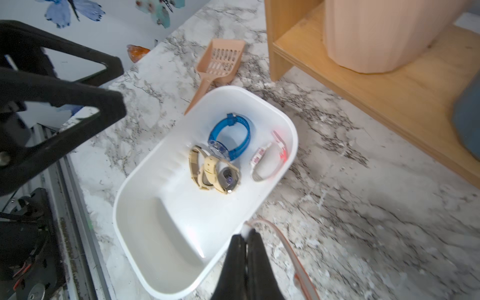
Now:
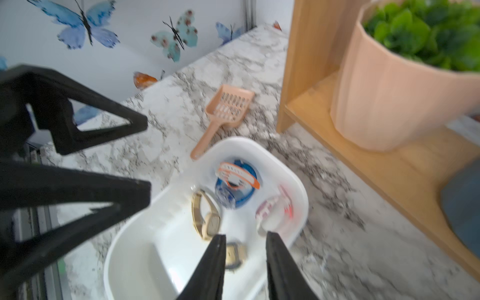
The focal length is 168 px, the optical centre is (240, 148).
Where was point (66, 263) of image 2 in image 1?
[91, 219]
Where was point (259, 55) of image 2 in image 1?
[251, 1]
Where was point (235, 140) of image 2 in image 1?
[224, 89]
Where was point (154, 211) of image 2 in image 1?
[153, 166]
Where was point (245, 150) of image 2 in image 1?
[234, 99]
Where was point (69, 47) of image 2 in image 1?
[58, 26]
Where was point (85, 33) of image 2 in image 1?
[69, 8]
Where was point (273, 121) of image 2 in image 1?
[268, 69]
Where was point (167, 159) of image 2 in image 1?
[165, 123]
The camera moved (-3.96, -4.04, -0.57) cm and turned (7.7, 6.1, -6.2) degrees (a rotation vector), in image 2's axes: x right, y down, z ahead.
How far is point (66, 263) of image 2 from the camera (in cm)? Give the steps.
In image 1: (91, 219)
Lens distortion: small, but non-square pixels can throw off triangulation
Depth ≈ 25.5 cm
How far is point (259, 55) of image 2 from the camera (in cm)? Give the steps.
In image 1: (251, 1)
Lens distortion: small, but non-square pixels can throw off triangulation
Depth ≈ 48.7 cm
